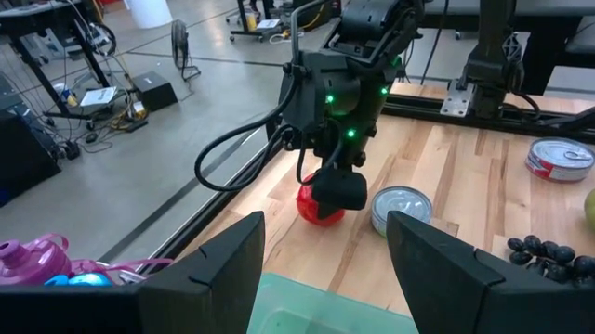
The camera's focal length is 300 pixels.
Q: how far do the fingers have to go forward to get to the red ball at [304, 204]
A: The red ball at [304, 204] is 29.7 centimeters ahead.
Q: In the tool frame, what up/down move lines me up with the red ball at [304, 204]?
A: It's 14.1 centimeters down.
